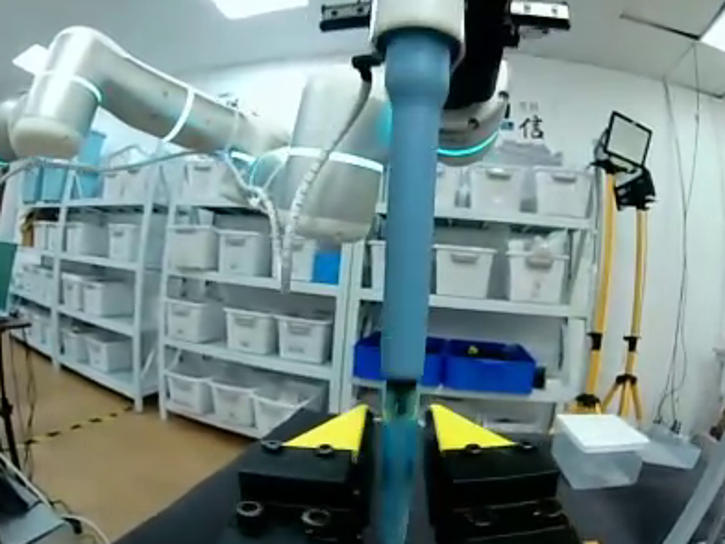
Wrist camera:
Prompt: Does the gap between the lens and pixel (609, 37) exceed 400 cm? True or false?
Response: False

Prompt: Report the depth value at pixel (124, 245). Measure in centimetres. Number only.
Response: 225

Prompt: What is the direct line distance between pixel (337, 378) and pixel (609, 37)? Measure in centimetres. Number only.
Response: 258

